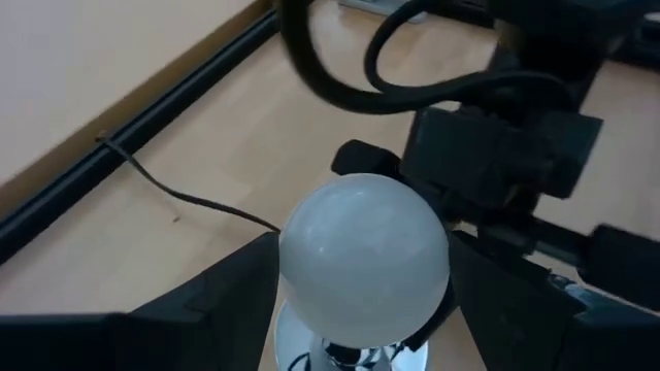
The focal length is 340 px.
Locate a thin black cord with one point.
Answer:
[186, 198]

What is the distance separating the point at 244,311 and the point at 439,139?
95 millimetres

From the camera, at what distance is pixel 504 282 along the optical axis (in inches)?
2.97

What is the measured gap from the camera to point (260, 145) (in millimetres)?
302

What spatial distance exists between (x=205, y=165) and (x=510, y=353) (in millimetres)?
269

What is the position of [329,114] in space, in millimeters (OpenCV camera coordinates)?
(-3, -73, 329)

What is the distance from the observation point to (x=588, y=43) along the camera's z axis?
0.384 ft

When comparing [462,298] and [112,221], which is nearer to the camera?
[462,298]

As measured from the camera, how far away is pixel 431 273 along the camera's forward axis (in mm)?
104

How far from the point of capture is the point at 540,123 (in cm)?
12.4

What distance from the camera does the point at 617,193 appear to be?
27.3 centimetres

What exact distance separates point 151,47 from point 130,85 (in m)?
0.07

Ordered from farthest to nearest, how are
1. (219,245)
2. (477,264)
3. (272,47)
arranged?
1. (272,47)
2. (219,245)
3. (477,264)

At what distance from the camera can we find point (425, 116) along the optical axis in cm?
13.2

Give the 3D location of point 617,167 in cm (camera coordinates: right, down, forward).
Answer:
(24.7, -1.8, 28.6)

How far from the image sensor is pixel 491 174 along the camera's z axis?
0.12 m

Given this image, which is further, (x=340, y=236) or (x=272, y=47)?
(x=272, y=47)

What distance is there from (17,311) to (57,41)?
0.34 m
